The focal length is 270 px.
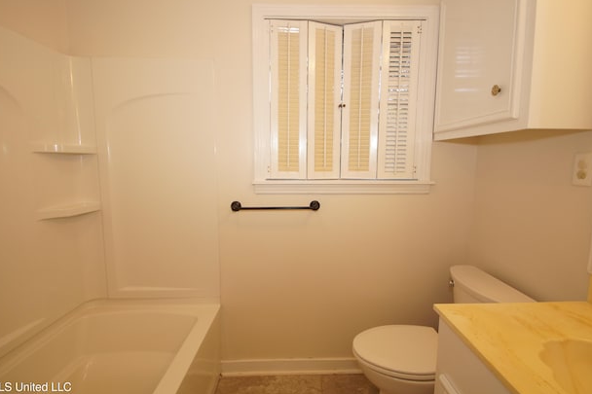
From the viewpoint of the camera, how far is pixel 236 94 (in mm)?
1548

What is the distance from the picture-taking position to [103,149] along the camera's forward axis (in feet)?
5.11

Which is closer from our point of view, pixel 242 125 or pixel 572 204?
pixel 572 204

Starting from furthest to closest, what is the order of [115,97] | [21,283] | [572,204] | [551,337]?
[115,97] > [21,283] > [572,204] > [551,337]

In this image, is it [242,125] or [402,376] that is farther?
[242,125]

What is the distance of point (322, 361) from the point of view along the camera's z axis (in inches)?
67.4

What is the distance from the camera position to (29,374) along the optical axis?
1.23 meters

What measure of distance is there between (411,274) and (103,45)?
7.38 ft

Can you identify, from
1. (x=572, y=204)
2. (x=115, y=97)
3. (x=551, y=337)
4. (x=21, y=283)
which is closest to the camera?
(x=551, y=337)

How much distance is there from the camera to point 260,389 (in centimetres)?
158

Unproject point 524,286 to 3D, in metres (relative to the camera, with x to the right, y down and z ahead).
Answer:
(1.07, 0.42, 1.24)

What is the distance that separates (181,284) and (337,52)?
5.49 feet

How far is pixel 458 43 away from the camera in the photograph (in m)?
1.27

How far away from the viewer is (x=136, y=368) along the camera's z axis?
59.3 inches

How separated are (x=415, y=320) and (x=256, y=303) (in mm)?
1014

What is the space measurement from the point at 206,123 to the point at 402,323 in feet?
5.65

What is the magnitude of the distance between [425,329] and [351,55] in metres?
1.56

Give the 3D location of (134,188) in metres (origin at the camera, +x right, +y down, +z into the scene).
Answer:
(-0.95, -0.05, 1.59)

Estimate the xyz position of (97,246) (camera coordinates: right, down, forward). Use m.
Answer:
(-1.19, 0.30, 1.62)

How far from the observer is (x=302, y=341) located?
1706mm

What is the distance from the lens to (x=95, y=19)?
151 centimetres

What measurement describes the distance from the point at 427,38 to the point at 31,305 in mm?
2458

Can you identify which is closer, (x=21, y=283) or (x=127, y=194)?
(x=21, y=283)
